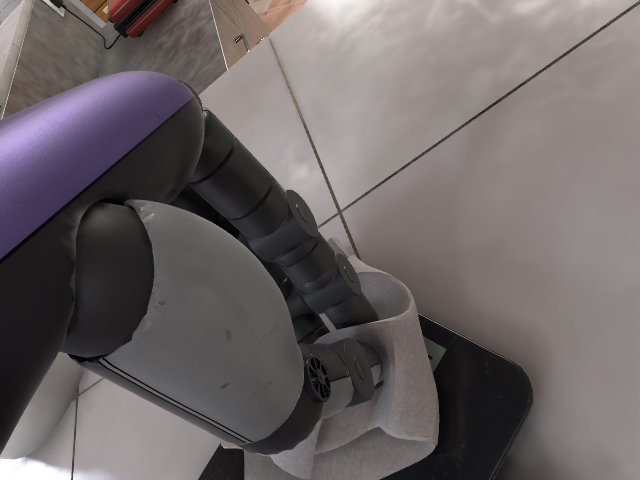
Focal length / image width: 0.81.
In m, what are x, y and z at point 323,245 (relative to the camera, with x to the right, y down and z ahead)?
(0.002, 0.003, 0.265)

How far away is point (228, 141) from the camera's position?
222 mm

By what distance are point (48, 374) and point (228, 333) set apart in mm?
453

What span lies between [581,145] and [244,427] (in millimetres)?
281

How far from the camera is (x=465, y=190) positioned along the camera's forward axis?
368mm

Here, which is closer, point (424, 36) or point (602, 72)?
point (602, 72)

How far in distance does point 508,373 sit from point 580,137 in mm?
163

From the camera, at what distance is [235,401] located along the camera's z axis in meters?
0.15

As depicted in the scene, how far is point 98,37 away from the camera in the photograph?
2.01m

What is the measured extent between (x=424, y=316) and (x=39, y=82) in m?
1.56

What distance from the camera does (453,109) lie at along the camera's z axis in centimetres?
41.0

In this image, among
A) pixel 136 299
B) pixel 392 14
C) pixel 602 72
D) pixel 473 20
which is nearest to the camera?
pixel 136 299

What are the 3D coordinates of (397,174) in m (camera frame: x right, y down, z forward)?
(0.061, -0.052, 0.413)

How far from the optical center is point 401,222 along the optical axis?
388mm

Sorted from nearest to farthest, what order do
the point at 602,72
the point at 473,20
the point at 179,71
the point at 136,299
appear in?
the point at 136,299 → the point at 602,72 → the point at 473,20 → the point at 179,71

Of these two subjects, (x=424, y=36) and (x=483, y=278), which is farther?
(x=424, y=36)

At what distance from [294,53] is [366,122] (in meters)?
0.18

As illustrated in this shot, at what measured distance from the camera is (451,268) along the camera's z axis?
13.63 inches

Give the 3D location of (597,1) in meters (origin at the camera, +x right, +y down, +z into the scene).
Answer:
(0.200, -0.172, 0.378)

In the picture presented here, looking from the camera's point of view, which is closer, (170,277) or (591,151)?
(170,277)

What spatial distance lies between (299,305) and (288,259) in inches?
1.66

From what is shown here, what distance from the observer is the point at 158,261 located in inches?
4.96

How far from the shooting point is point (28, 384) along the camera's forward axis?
100mm
